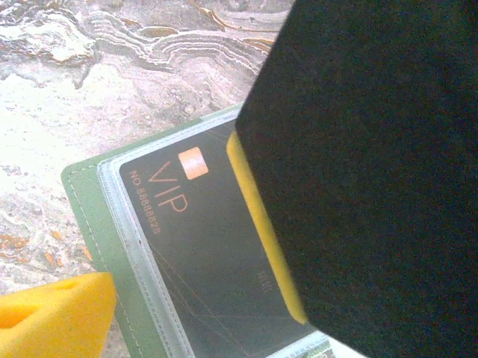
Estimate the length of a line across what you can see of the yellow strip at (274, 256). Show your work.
True span ≈ 3.5 cm
Edge pixels: (229, 137), (300, 323)
Span in the image = √((300 − 229)² + (323 − 137)²) = 199 px
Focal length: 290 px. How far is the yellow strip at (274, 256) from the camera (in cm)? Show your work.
Depth = focal length × true span ÷ span in the image = 290 × 3.5 ÷ 199 = 5.1 cm
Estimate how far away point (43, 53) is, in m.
0.13
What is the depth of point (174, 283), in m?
0.11
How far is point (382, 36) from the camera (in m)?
0.03
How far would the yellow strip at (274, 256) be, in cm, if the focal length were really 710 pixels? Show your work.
Depth = focal length × true span ÷ span in the image = 710 × 3.5 ÷ 199 = 12.5 cm
